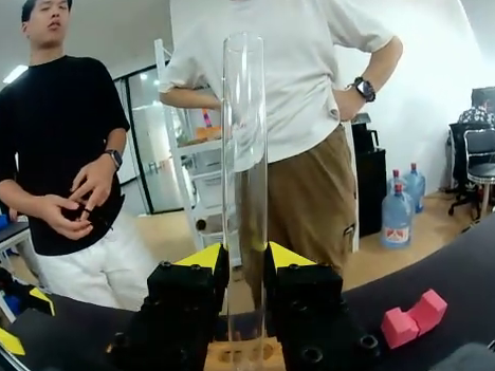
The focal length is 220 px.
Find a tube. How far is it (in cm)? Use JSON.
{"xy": [242, 124], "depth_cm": 9.4}
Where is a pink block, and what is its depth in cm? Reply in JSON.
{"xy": [400, 329], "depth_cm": 15.9}
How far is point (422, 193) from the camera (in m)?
1.57
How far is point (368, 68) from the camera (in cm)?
52.3
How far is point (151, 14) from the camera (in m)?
1.83
